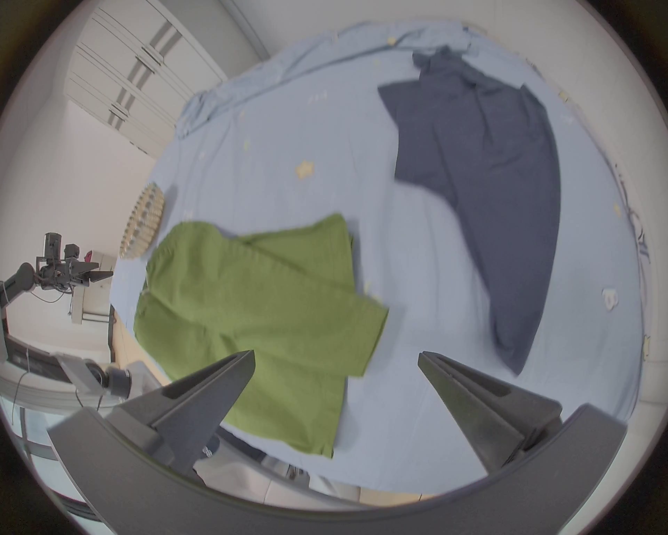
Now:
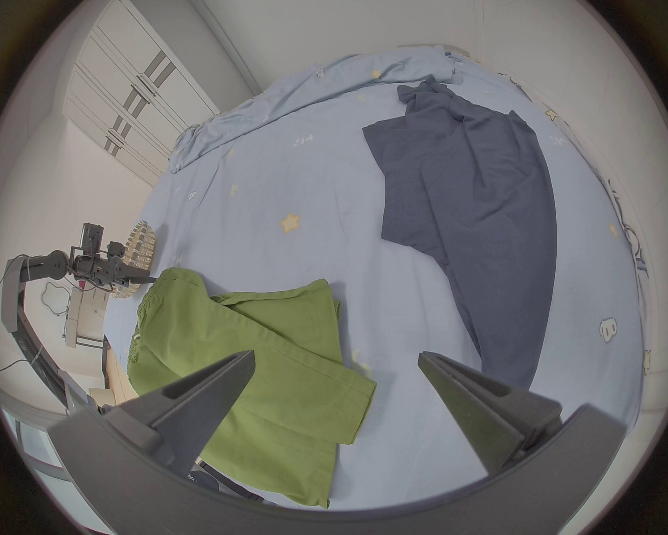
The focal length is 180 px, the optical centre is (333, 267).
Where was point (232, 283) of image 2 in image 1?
[245, 227]
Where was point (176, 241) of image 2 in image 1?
[187, 198]
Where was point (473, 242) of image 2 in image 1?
[482, 187]
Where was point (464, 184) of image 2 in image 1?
[474, 139]
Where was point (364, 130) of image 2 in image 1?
[379, 88]
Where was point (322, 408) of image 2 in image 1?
[333, 336]
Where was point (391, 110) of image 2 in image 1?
[406, 73]
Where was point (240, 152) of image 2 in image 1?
[251, 111]
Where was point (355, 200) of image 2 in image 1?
[369, 147]
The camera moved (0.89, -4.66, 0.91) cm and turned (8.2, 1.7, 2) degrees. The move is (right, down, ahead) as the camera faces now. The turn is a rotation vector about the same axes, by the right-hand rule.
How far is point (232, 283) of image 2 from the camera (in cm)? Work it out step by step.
In image 1: (245, 227)
Lens distortion: too large to triangulate
Depth ≈ 26.7 cm
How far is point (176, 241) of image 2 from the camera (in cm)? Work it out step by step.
In image 1: (187, 198)
Lens distortion: too large to triangulate
Depth ≈ 38.9 cm
